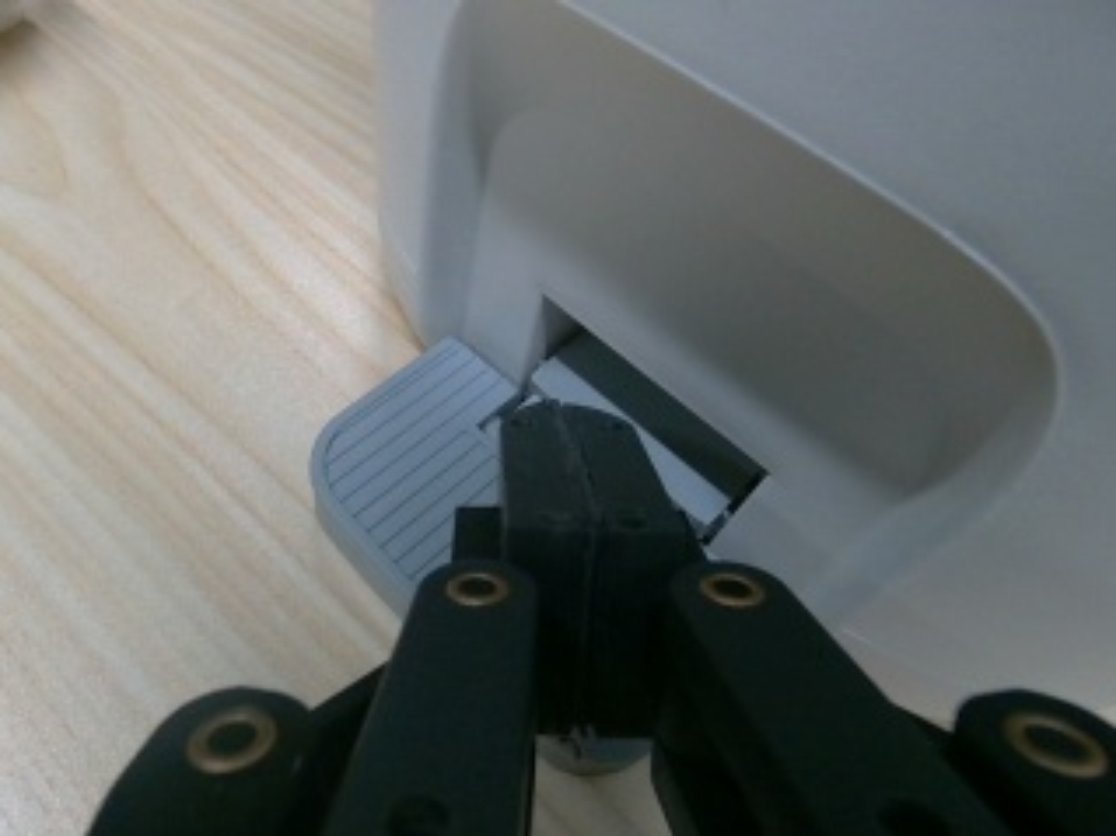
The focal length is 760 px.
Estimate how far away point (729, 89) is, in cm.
6.2
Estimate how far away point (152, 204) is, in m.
0.156
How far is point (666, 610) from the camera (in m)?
0.072
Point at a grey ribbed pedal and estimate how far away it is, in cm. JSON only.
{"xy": [404, 452], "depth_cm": 11.4}
